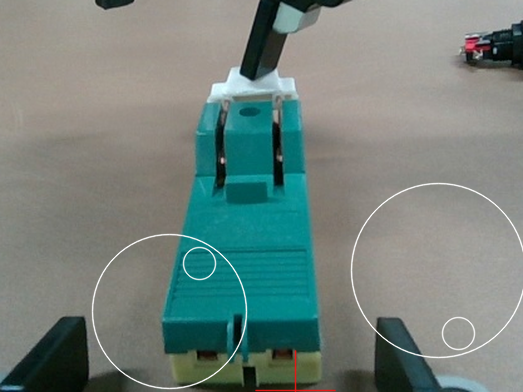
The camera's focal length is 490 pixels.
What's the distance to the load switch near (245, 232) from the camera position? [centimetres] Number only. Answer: 15.8
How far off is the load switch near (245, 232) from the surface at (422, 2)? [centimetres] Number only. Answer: 43.4
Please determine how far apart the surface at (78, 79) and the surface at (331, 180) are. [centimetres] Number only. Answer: 22.5
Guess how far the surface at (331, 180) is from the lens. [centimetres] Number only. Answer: 23.5
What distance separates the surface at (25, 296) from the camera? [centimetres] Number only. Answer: 18.3
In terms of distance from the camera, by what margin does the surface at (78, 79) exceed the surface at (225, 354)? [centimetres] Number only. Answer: 21.8
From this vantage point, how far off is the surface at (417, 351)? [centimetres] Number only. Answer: 13.0
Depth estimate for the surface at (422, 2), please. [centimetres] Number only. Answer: 49.4
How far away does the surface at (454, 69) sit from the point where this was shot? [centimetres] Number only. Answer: 34.2
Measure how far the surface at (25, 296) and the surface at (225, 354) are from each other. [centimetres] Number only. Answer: 8.9
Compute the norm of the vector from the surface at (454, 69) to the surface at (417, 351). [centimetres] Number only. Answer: 26.7
